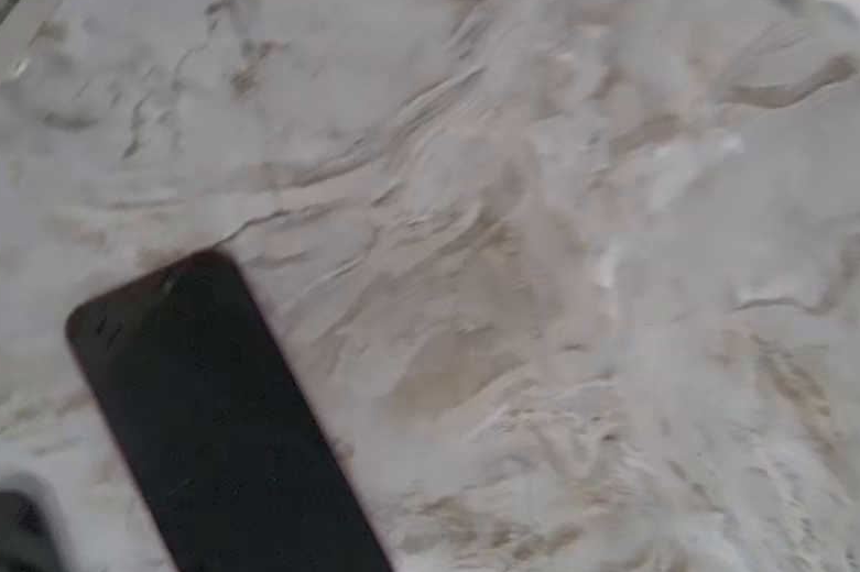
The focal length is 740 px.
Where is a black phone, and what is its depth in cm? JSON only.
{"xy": [279, 559], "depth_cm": 27.0}
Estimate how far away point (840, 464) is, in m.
0.335
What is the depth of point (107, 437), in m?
0.276
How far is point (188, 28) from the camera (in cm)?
32.2
